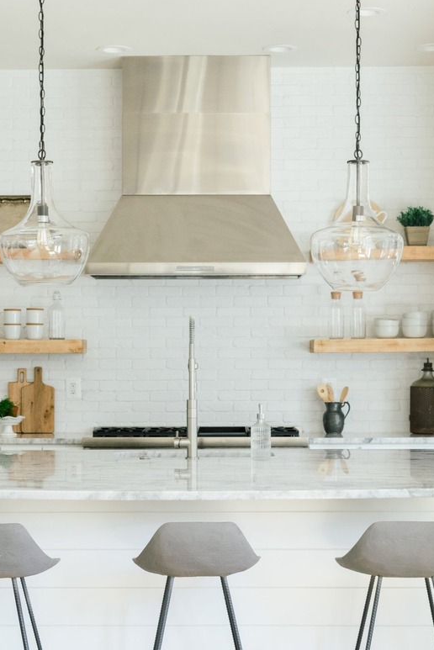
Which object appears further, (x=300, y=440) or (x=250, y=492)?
(x=300, y=440)

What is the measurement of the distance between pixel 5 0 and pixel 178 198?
1428mm

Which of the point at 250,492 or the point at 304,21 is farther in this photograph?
the point at 304,21

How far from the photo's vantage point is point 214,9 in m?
4.75

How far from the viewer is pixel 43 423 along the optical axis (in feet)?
18.4

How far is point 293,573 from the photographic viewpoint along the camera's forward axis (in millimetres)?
3432

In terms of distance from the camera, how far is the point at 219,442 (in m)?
5.02

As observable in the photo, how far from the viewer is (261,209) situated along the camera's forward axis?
17.9ft

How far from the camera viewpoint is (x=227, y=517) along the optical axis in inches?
135

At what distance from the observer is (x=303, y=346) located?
571 cm

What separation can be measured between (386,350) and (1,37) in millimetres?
2699

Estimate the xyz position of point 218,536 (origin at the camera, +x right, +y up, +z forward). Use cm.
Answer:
(0, -67, 304)

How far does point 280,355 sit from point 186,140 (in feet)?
4.45

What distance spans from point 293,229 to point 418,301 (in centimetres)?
85

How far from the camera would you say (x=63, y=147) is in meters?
5.69

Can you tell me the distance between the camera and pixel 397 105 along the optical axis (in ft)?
18.8

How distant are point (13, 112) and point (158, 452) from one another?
2.54 metres

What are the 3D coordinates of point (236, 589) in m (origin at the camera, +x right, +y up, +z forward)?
(0.07, -0.95, 3.42)

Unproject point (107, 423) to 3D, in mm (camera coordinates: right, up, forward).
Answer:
(-649, -582, 5665)

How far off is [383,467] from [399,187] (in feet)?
8.36

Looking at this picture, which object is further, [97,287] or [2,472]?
[97,287]
